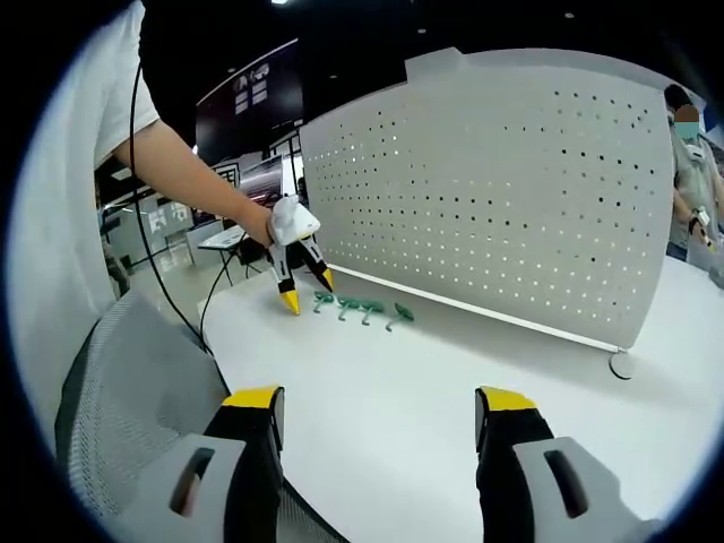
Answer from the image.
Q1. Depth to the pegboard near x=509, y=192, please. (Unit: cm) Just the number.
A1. 26.2

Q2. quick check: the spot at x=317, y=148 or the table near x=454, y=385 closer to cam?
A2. table near x=454, y=385

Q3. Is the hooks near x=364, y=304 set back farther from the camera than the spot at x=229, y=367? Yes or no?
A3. Yes

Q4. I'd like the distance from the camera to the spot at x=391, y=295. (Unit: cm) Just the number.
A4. 45.0

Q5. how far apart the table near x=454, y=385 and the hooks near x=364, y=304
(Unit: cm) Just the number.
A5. 21.8

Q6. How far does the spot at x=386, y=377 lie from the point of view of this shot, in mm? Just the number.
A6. 271

